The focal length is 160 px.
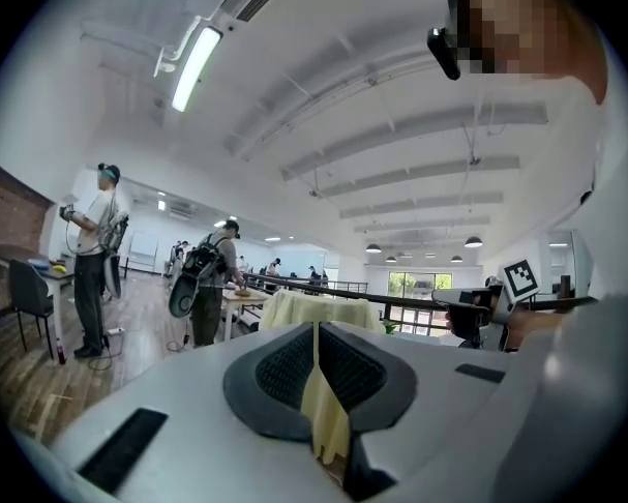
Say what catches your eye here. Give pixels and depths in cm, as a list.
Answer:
- garment (319, 312): 41.2 cm

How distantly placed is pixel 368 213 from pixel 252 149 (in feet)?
14.118

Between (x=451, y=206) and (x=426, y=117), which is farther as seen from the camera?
(x=451, y=206)

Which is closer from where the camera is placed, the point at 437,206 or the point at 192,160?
the point at 192,160

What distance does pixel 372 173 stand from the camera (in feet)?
11.996

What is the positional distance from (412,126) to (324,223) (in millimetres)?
3951

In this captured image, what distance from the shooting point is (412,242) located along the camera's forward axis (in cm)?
603.0

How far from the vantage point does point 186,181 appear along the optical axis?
7.450ft

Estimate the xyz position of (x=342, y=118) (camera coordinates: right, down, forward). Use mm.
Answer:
(488, -2249, 2117)

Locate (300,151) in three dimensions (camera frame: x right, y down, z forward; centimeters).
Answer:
(-29.9, -219.1, 304.9)

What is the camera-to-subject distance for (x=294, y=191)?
4.376 metres

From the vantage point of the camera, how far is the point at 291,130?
2.186m

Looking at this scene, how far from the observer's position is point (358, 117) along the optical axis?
2.051m

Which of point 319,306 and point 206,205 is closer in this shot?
point 319,306

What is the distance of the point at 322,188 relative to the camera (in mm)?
4769

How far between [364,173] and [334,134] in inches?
60.89

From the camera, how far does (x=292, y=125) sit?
2106 mm

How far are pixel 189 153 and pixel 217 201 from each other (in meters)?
1.119
